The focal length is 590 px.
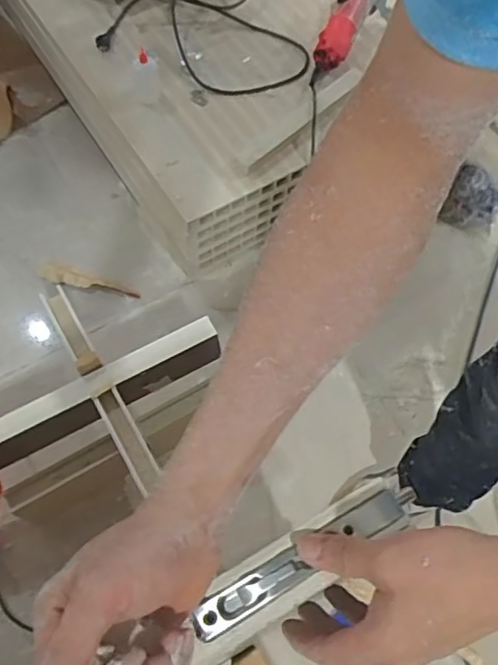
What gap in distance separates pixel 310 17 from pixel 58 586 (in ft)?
5.230

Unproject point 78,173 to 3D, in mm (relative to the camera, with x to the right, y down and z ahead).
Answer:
(-464, -433, 1609)

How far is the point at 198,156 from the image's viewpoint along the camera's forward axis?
1.280 meters

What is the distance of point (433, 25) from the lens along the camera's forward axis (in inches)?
10.30

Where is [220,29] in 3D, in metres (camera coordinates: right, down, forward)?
(-0.070, -0.743, 1.465)

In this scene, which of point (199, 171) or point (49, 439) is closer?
point (49, 439)

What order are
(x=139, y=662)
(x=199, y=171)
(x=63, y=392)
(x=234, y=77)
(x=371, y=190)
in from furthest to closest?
1. (x=234, y=77)
2. (x=199, y=171)
3. (x=63, y=392)
4. (x=371, y=190)
5. (x=139, y=662)

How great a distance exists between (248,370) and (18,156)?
148.5 centimetres

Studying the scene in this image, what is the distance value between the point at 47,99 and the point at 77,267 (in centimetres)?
60.7

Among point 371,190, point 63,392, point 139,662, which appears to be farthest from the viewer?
point 63,392

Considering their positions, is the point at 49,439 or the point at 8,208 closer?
the point at 49,439

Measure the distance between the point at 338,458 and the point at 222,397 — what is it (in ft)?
3.125

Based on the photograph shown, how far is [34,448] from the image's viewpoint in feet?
3.418

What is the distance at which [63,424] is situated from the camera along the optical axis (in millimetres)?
1014

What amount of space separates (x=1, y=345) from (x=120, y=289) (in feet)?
0.986

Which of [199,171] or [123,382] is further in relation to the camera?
[199,171]

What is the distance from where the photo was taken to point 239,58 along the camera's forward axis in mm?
1421

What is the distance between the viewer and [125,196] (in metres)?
1.561

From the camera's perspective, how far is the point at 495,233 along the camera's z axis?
153.4 centimetres

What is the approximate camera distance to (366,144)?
0.326 m

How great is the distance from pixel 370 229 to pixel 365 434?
3.248 ft

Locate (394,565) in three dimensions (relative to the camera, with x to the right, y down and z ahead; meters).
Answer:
(0.083, 0.133, 0.336)

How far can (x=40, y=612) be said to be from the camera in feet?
1.001
